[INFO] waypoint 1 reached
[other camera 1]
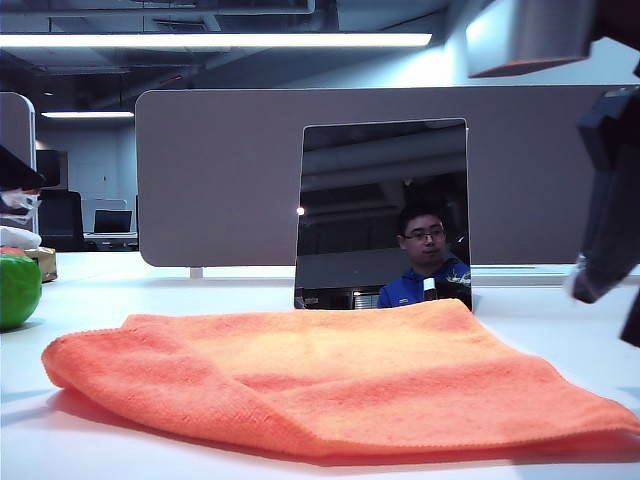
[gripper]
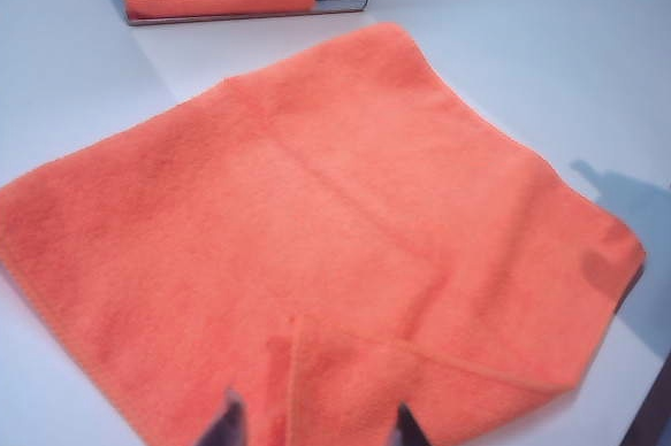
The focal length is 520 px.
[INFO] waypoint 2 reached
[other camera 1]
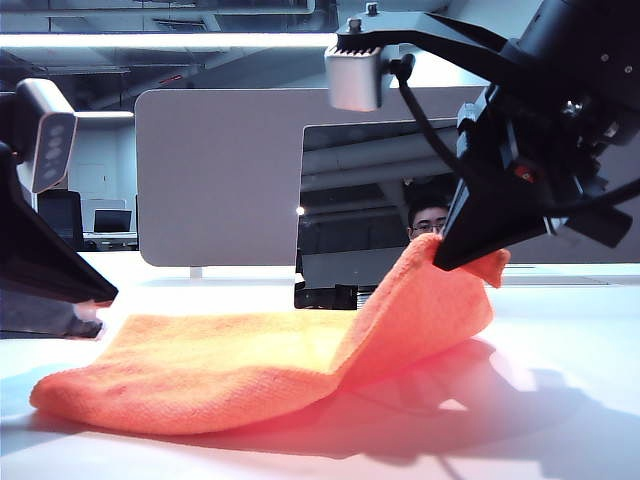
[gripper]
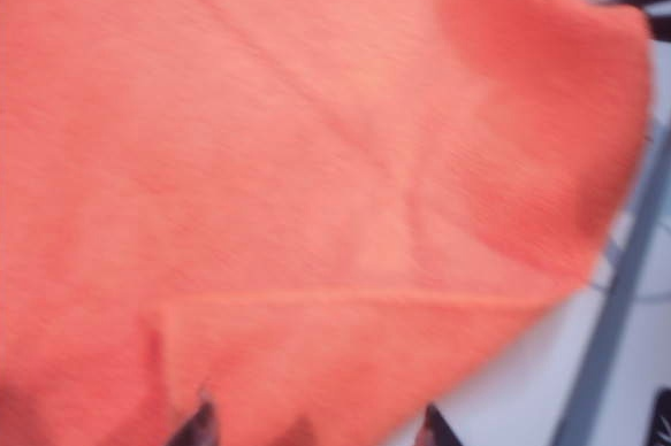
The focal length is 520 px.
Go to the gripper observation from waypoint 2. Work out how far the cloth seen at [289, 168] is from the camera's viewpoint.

Approximately 0.191 m.

